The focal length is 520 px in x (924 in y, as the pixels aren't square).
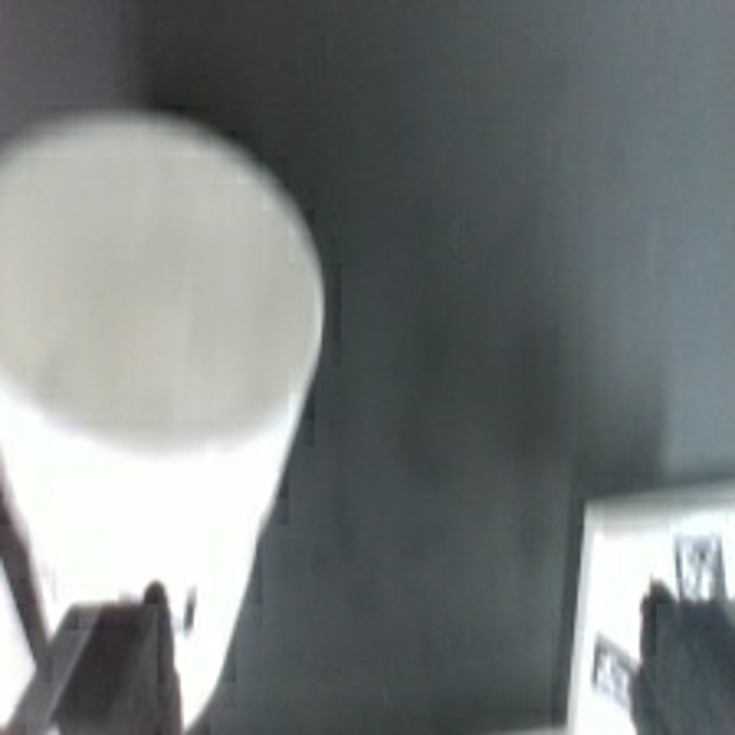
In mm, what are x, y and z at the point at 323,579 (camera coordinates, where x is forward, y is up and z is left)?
(237, -56, 23)

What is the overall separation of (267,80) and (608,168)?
0.390 feet

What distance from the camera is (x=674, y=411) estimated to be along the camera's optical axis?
215mm

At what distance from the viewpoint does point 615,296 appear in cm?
19.8

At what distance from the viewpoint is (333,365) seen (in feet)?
0.67

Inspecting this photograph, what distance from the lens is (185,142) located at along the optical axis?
176 mm

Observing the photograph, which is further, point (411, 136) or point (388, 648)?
point (388, 648)

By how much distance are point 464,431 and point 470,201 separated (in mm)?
57

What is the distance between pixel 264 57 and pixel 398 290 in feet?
0.22

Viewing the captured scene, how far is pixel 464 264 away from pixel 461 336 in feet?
0.06

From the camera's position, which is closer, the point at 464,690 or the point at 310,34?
the point at 310,34

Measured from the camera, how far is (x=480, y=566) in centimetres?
23.7

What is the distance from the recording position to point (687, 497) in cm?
22.8

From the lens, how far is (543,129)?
17.8 centimetres

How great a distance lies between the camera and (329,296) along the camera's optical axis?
195 mm

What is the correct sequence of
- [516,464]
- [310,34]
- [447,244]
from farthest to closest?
[516,464]
[447,244]
[310,34]

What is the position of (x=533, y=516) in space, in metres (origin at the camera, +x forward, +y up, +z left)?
(0.229, -0.039, -0.071)

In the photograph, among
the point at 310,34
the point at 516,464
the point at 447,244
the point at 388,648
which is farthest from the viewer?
the point at 388,648

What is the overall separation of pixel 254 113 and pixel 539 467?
0.14 metres

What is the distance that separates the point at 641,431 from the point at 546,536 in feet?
0.15

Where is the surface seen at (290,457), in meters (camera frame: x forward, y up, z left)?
(0.216, -0.023, 0.034)

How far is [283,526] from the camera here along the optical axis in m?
0.23

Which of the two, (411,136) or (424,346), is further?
(424,346)
